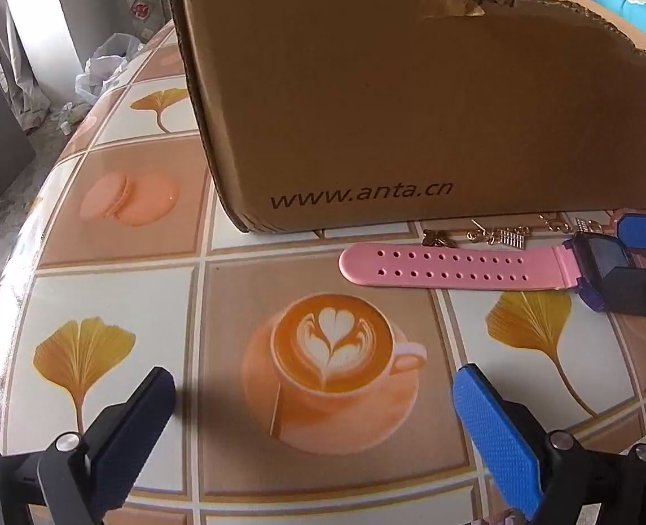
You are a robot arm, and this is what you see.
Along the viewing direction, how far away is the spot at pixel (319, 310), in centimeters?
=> 12.7 cm
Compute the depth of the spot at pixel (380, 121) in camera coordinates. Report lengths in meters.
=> 0.106 m
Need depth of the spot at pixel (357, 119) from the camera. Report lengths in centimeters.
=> 10.5 cm
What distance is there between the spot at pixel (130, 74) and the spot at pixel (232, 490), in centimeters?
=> 34.0 cm
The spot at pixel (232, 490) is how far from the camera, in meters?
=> 0.089 m
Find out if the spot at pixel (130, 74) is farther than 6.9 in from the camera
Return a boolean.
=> true
